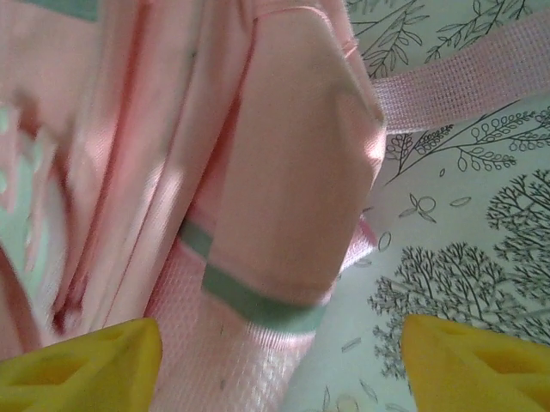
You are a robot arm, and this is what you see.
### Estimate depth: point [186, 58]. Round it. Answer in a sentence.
The depth is 4 inches.

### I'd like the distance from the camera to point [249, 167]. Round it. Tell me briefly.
4 inches.

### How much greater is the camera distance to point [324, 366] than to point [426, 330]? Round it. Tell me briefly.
by 2 inches

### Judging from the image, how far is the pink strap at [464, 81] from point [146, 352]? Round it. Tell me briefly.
Just about 5 inches.

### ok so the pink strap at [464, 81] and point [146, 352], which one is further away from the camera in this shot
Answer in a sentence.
I'd go with the pink strap at [464, 81].

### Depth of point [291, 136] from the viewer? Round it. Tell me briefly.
4 inches from the camera.

